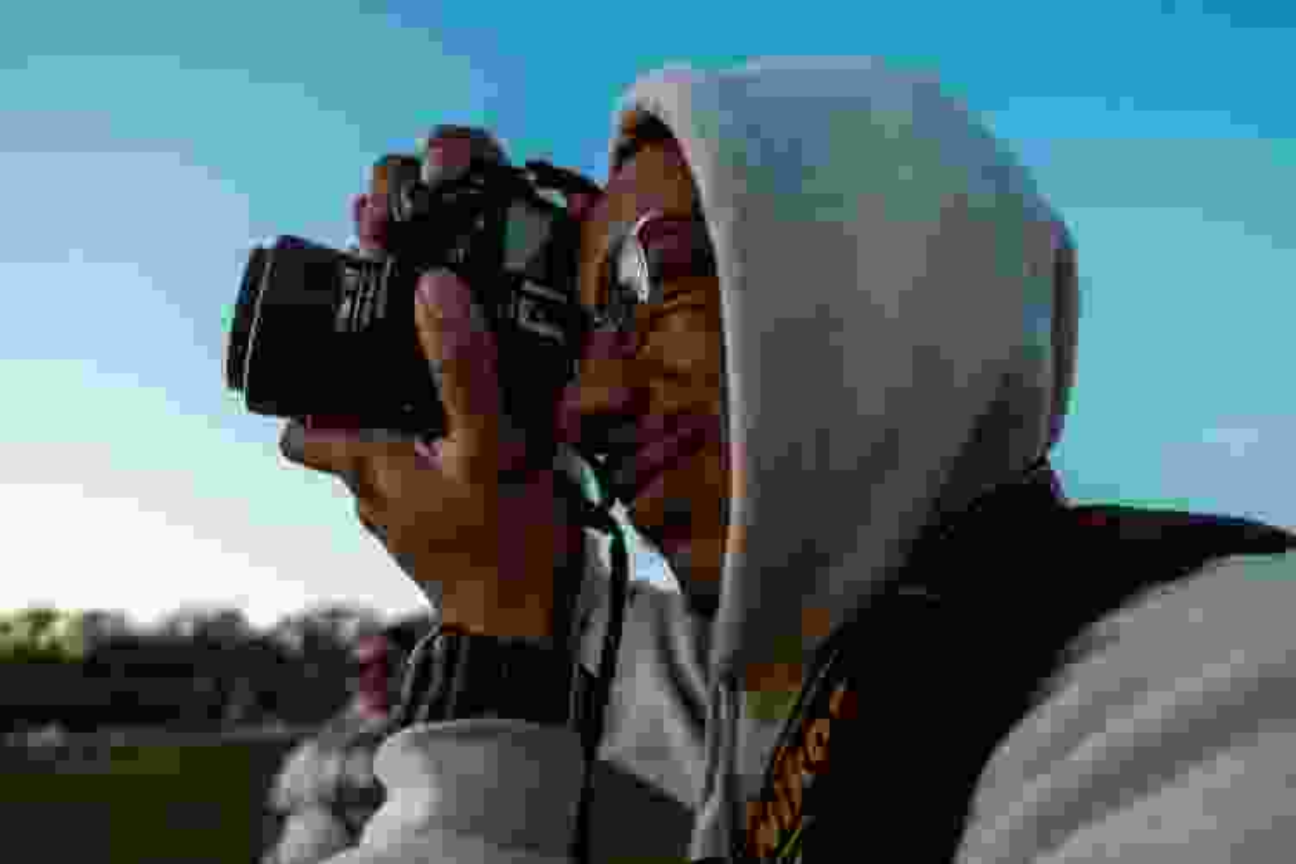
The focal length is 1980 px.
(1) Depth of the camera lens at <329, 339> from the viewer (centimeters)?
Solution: 92.4 cm
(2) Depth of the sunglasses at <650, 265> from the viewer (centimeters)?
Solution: 89.0 cm
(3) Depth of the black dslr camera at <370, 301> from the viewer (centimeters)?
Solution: 92.6 cm
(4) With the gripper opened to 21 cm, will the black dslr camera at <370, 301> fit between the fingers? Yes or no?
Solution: yes
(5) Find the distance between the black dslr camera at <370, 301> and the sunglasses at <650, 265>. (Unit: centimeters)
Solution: 13.7 cm
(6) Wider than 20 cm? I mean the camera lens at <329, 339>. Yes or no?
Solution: no
